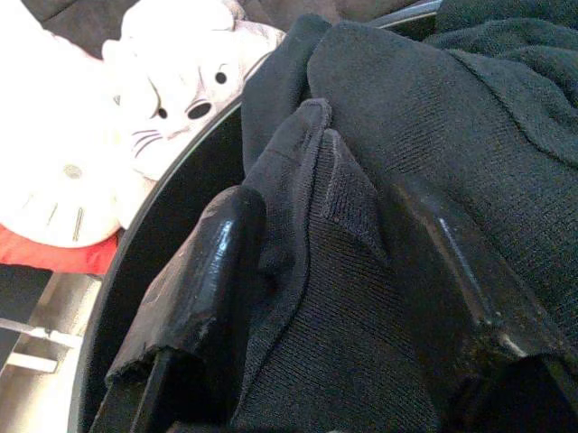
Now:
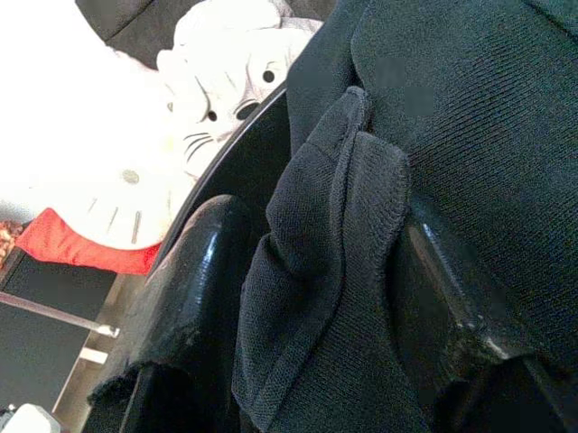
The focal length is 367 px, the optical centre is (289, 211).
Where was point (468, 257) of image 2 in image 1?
on the gripper
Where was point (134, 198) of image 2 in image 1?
[75, 194]
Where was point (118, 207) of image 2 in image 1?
[58, 202]
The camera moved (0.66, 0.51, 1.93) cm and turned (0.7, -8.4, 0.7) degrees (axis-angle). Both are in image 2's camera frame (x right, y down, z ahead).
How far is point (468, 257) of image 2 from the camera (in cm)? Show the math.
Same point in image 1: it moves with the camera, so can't triangulate
Estimated depth ≈ 6.5 cm
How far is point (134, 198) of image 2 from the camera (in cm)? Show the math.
Same point in image 1: (75, 194)
Lens distortion: small
With the camera's turn undone = (75, 194) rotated by (-0.7, 8.4, -0.7) degrees = (142, 202)
Disparity in x = 142 - 134 = 8 px, too small to triangulate
Estimated depth ≈ 69.1 cm
